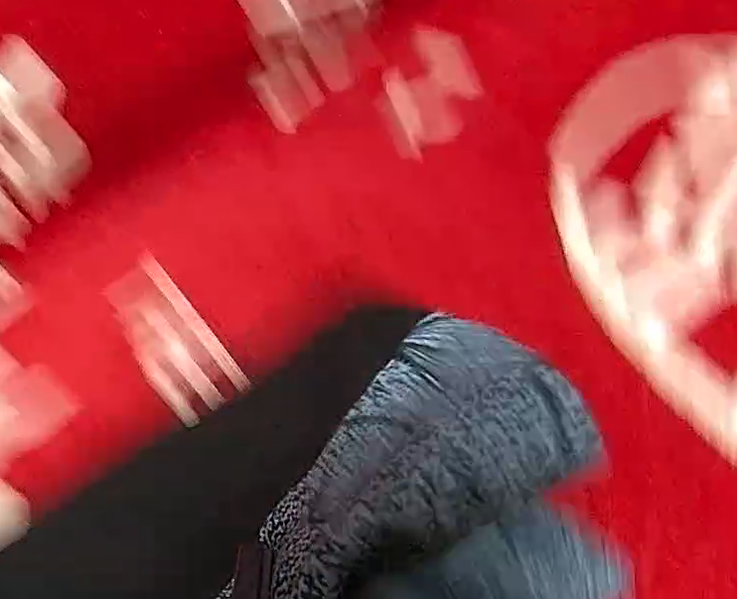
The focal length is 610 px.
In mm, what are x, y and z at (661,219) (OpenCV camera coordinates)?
(153, -47, 291)

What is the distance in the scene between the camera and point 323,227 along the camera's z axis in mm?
352

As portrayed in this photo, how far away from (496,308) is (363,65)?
1.140 ft

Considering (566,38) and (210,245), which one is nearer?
(210,245)

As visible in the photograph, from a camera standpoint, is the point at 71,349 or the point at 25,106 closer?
the point at 71,349

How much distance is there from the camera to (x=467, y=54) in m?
0.48

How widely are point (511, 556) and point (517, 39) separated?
0.45 metres

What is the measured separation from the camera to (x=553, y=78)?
1.365ft

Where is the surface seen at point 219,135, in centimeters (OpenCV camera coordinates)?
(-12.4, -14.5, 50.3)

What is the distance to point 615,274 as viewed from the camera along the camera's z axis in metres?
0.27

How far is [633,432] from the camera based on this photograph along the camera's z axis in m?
0.21

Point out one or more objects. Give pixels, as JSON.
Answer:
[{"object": "patterned fabric", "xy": [447, 428]}]

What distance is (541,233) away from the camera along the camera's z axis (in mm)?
303

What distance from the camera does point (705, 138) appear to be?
32.4cm

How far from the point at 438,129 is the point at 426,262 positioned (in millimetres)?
143

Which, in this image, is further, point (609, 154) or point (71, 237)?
point (71, 237)

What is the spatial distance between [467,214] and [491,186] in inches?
1.14

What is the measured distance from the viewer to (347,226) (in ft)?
1.14
